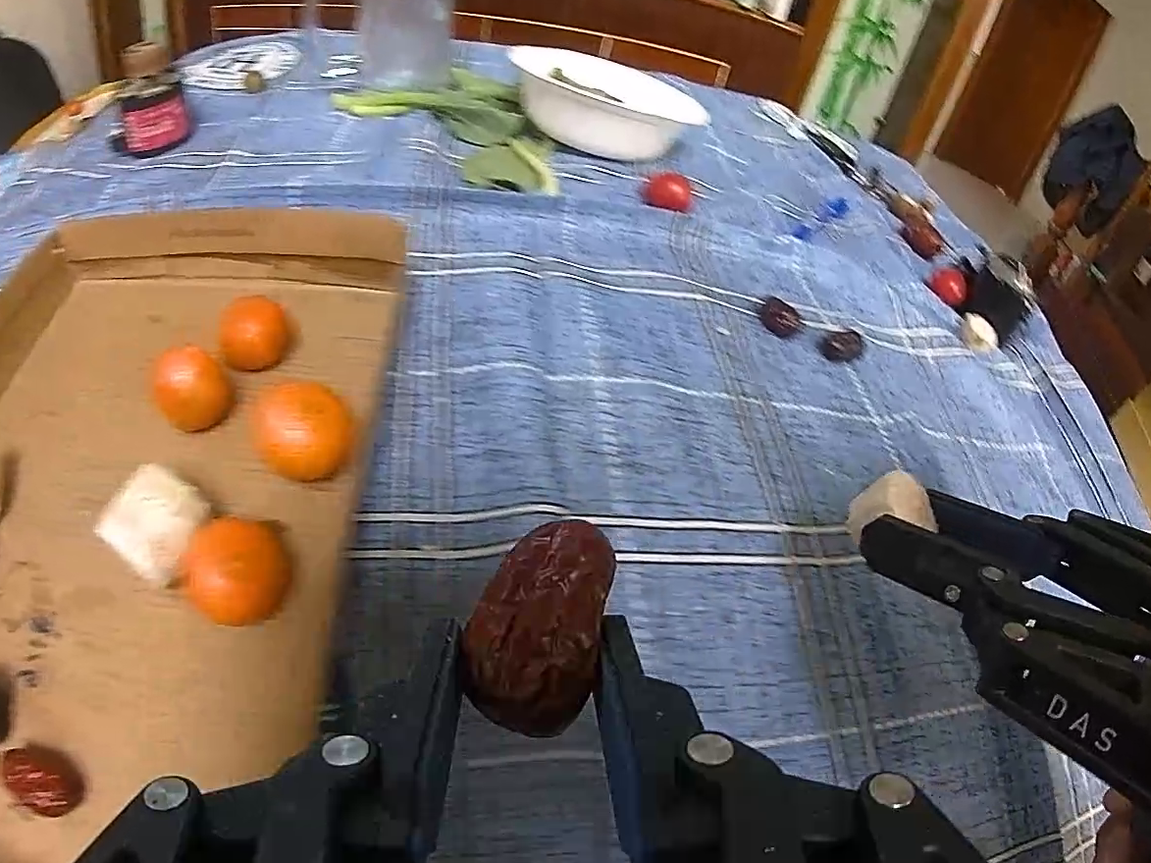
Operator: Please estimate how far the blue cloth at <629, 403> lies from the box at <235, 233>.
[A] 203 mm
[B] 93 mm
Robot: [A] 203 mm
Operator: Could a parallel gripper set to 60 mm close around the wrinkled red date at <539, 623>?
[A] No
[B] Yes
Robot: [B] Yes
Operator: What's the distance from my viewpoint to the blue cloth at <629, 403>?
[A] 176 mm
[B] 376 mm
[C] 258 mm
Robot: [C] 258 mm
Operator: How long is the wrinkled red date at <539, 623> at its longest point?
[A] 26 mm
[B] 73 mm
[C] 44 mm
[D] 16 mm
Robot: [C] 44 mm
